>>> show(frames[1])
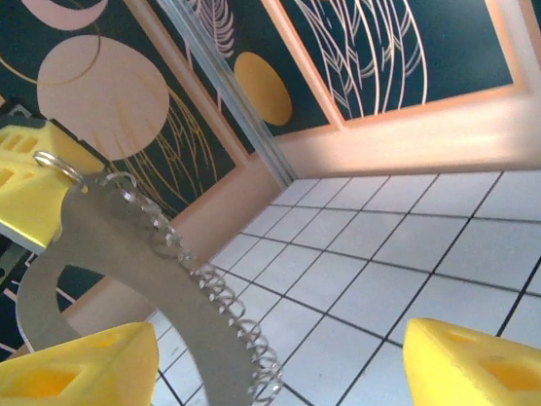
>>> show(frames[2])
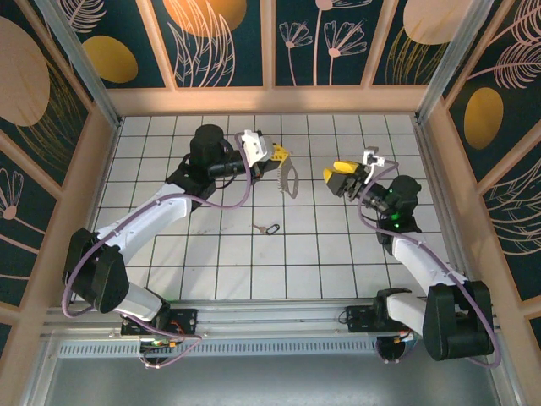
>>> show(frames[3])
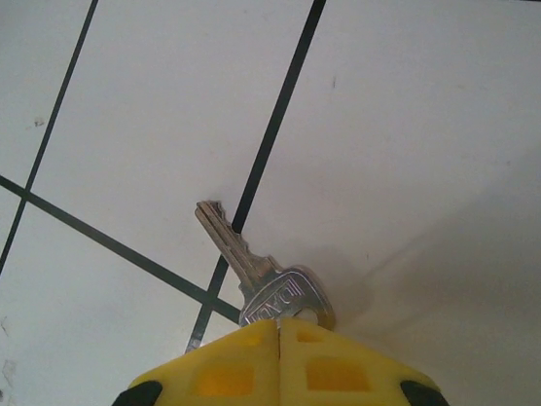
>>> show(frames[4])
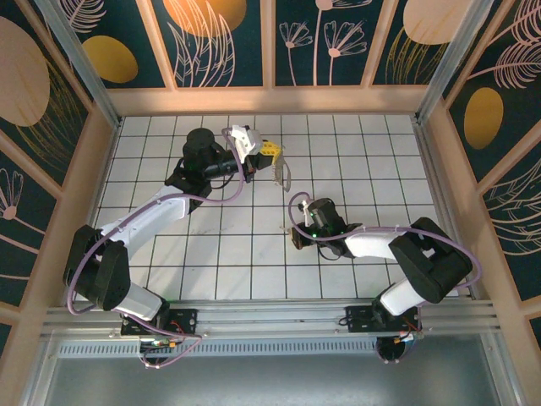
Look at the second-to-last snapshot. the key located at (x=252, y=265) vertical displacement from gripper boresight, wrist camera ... Up by 0.007 m.
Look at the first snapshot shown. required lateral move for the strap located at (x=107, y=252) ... Left.
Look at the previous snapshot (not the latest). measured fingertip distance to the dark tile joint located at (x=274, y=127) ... 0.058 m.
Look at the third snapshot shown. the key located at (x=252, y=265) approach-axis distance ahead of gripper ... 0.021 m.
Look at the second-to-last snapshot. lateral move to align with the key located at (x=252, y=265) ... Left by 0.007 m.
